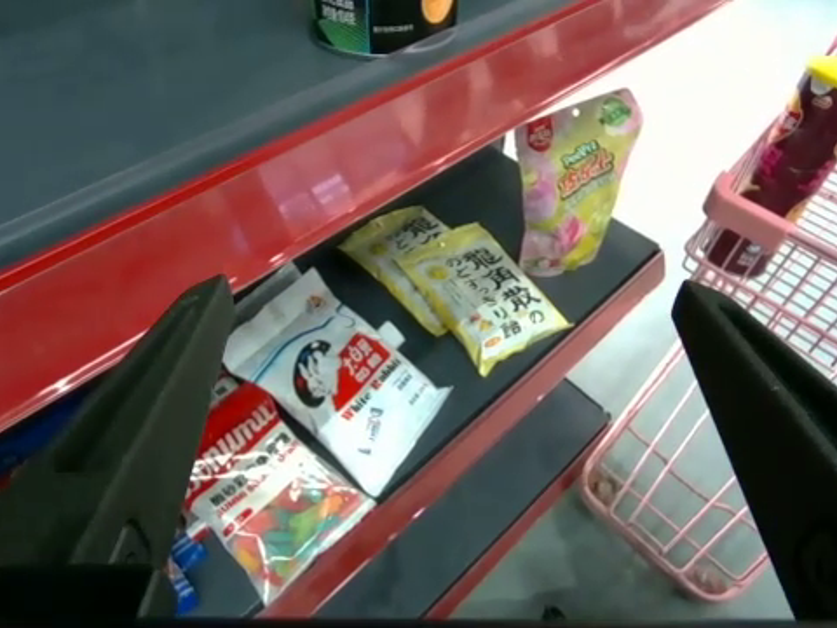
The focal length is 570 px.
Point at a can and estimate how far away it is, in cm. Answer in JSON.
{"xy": [363, 27], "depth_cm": 22.5}
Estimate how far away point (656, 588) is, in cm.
95.0
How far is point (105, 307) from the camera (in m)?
0.18
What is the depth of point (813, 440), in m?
0.08
